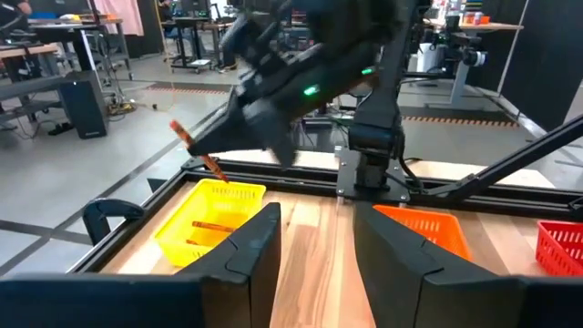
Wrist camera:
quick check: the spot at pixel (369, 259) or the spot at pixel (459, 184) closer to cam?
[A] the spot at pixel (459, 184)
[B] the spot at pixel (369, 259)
B
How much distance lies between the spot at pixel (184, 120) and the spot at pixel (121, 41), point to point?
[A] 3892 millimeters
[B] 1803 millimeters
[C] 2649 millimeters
C
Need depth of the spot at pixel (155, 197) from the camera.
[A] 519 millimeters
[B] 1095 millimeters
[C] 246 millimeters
A
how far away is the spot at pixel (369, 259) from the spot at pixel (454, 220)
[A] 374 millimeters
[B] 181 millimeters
A
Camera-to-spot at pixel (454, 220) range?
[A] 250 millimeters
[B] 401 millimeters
B
